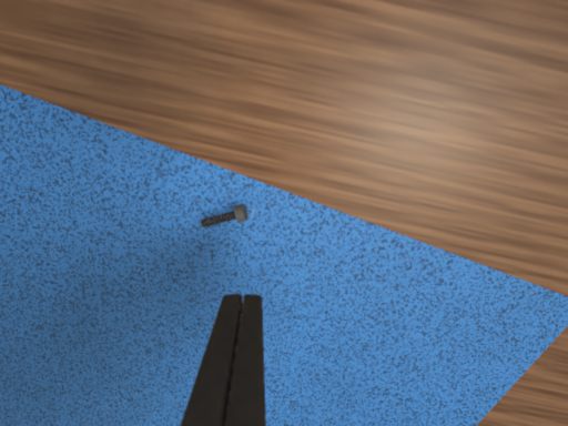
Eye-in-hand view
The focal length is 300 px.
The spot at pixel (326, 391) vs the spot at pixel (196, 91), which is nearer the lens?
The spot at pixel (196, 91)

From where this photo was taken, how far away is the spot at pixel (510, 122)? Report lengths in centimetres.
~11.7 cm

Need the farther of the spot at pixel (554, 398) and the bolt at pixel (226, 216) from the camera.
The spot at pixel (554, 398)

Of the spot at pixel (215, 140) and the spot at pixel (509, 317), which one is farther from the camera?
The spot at pixel (509, 317)

